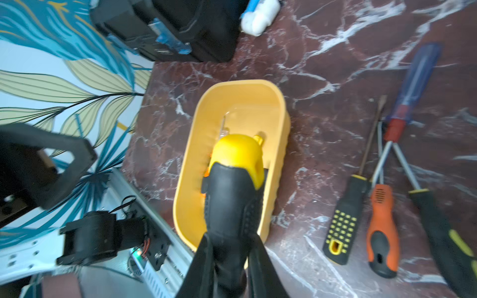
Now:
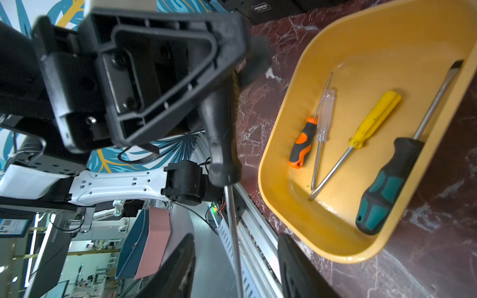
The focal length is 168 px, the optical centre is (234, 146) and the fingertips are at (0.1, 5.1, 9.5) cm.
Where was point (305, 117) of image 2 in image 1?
[209, 152]
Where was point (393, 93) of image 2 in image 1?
[258, 136]
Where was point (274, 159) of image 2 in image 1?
[187, 192]
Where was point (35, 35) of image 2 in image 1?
out of view
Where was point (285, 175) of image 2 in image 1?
[199, 205]
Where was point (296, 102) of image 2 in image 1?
[199, 143]
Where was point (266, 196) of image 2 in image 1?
[182, 233]
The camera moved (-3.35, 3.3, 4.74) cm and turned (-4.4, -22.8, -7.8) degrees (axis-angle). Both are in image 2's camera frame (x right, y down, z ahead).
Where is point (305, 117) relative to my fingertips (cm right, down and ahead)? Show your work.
In image 1: (209, 152)
Lens distortion: small
Corrected for the turn = (209, 152) rotated by (4.4, 22.8, 7.8) degrees = (277, 140)
Shift in x = 277 - 305 = -28 px
Pixels from centre = 277 - 234 = 43 px
Depth = (focal length · move right - pixels from centre · move ahead) / shift = (168 · (-3.35) - 43 · 4.74) / (-28) = (-562.8 - 203.82) / (-28) = -766.62 / (-28) = 27.4 cm
Right of the camera ≈ 11.6 cm
Down from the camera ≈ -4.5 cm
Offset = (right, down, depth) - fingertips = (11.6, -4.5, 27.4) - (0.1, 5.1, 9.5) = (11.5, -9.6, 17.9) cm
Between the fingers? no
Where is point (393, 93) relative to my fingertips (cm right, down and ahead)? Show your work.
In image 1: (258, 136)
Lens distortion: small
Corrected for the turn = (258, 136) rotated by (4.4, 22.8, 7.8) degrees = (337, 129)
Shift in x = 337 - 393 = -56 px
Pixels from centre = 337 - 234 = 103 px
Depth = (focal length · move right - pixels from centre · move ahead) / shift = (168 · (-3.35) - 103 · 4.74) / (-56) = (-562.8 - 488.22) / (-56) = -1051.02 / (-56) = 18.8 cm
Right of the camera ≈ 18.0 cm
Down from the camera ≈ -5.6 cm
Offset = (right, down, depth) - fingertips = (18.0, -5.6, 18.8) - (0.1, 5.1, 9.5) = (17.9, -10.7, 9.3) cm
Between the fingers? no
